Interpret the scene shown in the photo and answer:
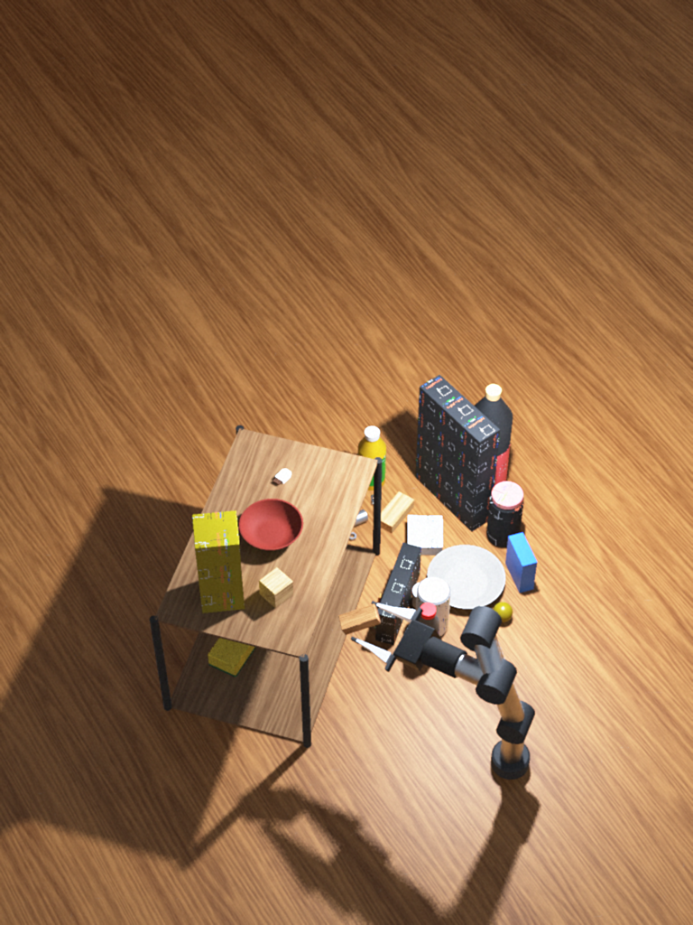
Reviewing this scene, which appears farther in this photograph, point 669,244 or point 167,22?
point 167,22

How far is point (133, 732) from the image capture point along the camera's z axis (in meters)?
3.25

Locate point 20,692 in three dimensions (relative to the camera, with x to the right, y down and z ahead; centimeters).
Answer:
(-63.0, 44.4, 330.3)

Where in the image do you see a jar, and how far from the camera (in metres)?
(504,513), 3.426 metres

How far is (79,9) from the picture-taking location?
4685 mm

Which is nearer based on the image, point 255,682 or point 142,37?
point 255,682

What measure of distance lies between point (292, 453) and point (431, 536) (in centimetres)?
38.7

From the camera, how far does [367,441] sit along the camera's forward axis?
3520mm

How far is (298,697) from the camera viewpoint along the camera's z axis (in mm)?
3287

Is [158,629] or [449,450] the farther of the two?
[449,450]

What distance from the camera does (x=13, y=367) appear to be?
3.84 metres

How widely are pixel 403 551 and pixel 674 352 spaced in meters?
0.89

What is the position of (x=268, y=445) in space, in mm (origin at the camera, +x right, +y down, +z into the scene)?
(-151, -32, 3304)

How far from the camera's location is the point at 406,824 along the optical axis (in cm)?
312.3

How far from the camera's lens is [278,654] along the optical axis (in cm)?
334.9

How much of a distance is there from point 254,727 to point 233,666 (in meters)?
0.13

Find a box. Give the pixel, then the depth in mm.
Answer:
(456,452), 3423 mm

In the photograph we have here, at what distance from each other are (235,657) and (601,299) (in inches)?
50.88

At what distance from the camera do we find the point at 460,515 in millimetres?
3547
